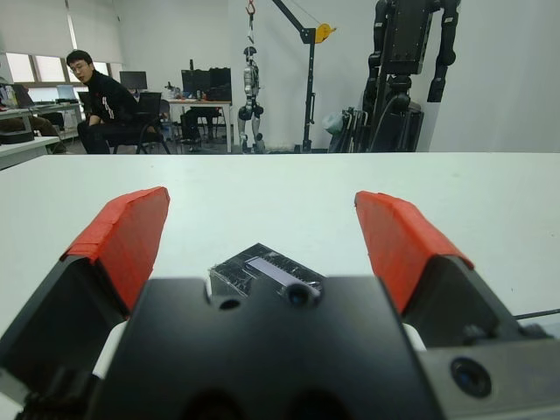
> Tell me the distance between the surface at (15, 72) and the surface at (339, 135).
~3.93 metres
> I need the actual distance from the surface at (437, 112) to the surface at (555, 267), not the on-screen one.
~2.59 metres
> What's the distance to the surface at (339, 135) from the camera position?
~2.88 metres
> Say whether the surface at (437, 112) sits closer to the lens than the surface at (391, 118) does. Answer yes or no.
No
